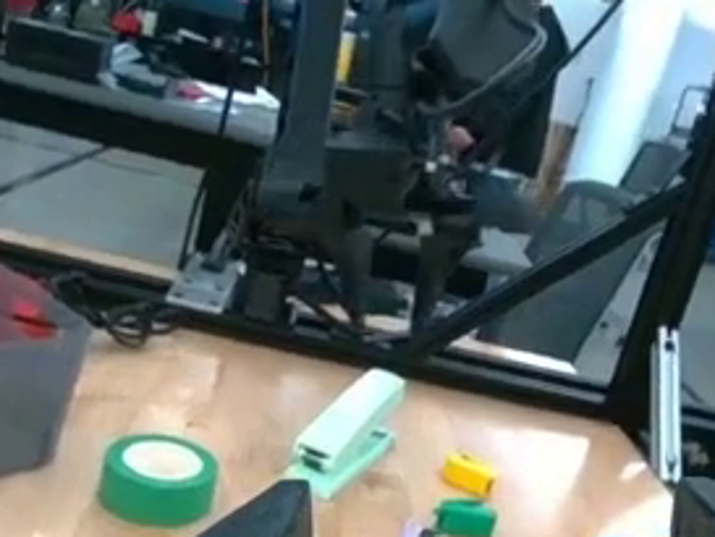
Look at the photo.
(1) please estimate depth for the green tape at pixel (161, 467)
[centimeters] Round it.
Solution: 47 cm from the camera.
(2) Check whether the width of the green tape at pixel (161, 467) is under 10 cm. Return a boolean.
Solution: True
